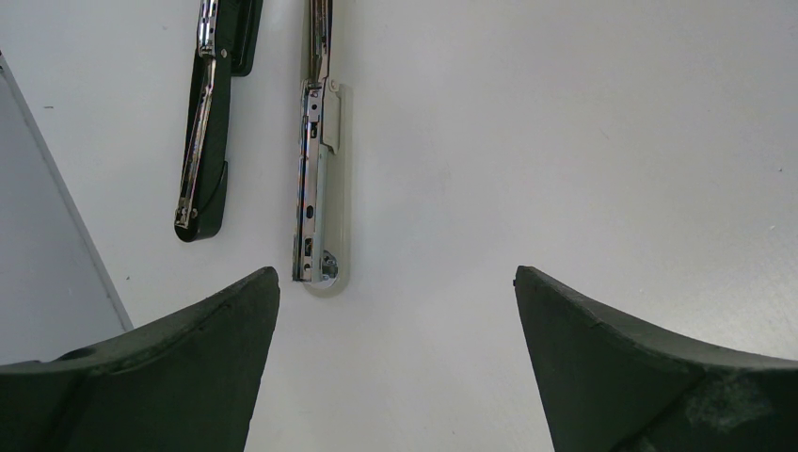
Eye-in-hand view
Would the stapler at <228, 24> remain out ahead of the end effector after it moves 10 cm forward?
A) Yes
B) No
A)
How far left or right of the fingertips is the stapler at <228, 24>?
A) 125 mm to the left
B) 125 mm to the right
A)
